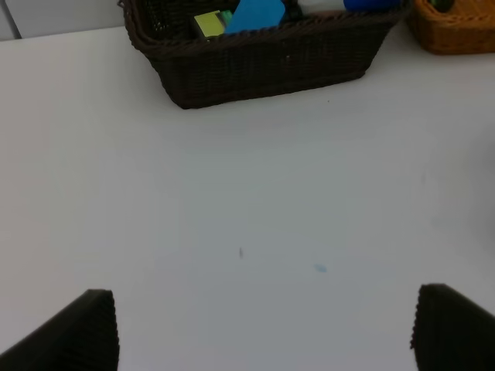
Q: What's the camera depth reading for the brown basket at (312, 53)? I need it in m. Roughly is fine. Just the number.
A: 0.49
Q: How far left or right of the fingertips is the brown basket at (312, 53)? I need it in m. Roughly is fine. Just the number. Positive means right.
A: 0.06
